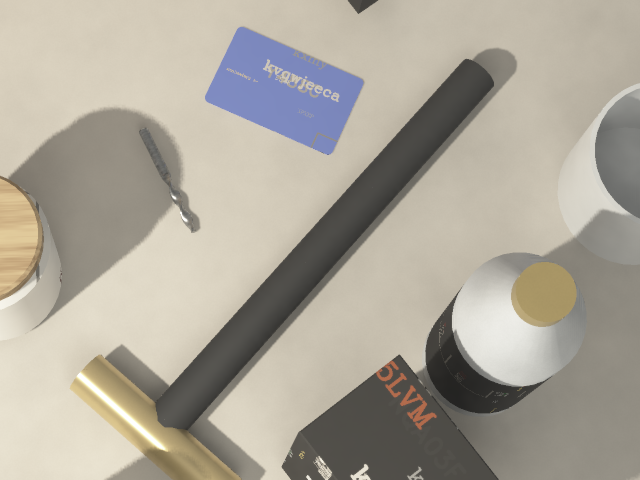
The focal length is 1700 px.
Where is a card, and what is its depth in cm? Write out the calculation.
Position in the image: (284, 90)
Endpoints: (221, 62), (347, 118)
Size in the image = √((347 − 221)² + (118 − 62)²) = 138 px
Real size ≈ 8.6 cm
Distance from the camera = focal length × real size / size in the image = 1700 × 8.6 / 138 = 105.9 cm
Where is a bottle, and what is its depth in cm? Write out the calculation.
Position in the image: (504, 334)
Endpoints: (459, 292), (547, 379)
Size in the image = √((547 − 459)² + (379 − 292)²) = 124 px
Real size ≈ 6.4 cm
Distance from the camera = focal length × real size / size in the image = 1700 × 6.4 / 124 = 87.7 cm
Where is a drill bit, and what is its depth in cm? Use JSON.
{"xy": [166, 176], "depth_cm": 103.4}
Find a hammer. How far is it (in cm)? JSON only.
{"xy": [274, 296], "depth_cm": 100.0}
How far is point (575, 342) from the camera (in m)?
0.881
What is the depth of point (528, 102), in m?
1.067
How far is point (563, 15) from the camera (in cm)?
108.3
